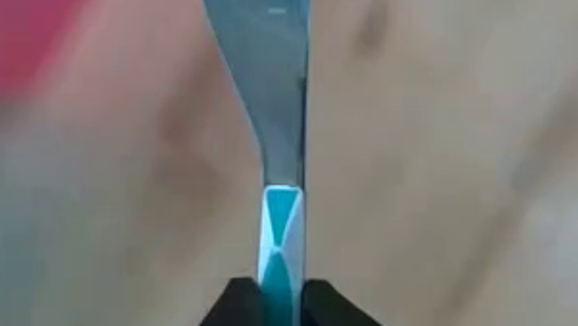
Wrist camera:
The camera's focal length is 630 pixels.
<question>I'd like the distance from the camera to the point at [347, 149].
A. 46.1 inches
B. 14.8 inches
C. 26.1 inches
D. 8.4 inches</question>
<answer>D</answer>
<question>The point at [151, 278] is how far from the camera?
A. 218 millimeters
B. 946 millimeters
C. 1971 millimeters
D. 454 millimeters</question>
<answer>A</answer>
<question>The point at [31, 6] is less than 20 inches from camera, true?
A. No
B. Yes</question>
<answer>B</answer>
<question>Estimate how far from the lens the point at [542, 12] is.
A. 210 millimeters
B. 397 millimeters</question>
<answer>A</answer>
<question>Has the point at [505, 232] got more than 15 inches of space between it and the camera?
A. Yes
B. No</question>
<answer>B</answer>
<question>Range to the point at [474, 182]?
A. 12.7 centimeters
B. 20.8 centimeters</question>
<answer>B</answer>
